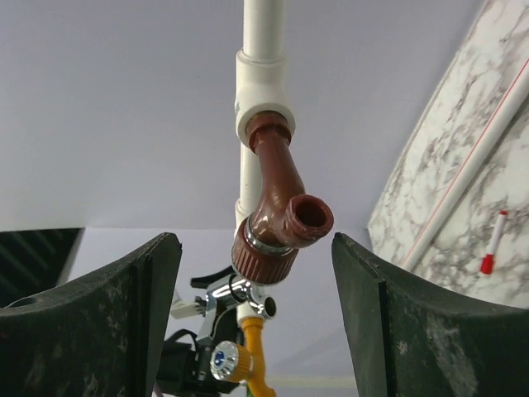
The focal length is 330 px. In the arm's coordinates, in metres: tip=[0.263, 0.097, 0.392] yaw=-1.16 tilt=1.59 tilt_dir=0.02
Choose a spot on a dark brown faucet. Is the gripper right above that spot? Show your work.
Dark brown faucet: pixel (289, 219)
Going straight down, the gripper lands at: (279, 244)
Error right in the image ≈ 0.020 m
Error up in the image ≈ -0.011 m (measured parallel to the ground, though from here the point appears above the landing spot)
Image right, in the arm's axes = (cos(yaw), sin(yaw)) = (cos(-1.16), sin(-1.16)) = (0.399, -0.917)
Image up, in the arm's axes = (-sin(yaw), cos(yaw)) = (0.917, 0.399)
Move = error right * image right + error up * image up = 0.020 * (0.399, -0.917) + (-0.011) * (0.917, 0.399) = (-0.002, -0.023) m
Target = tip + move = (0.263, 0.097) + (-0.002, -0.023) = (0.261, 0.074) m
Distance to move = sqrt((-0.002)^2 + (-0.023)^2) = 0.023 m
Lined up (within 0.02 m)? 0.023 >= 0.02, so no
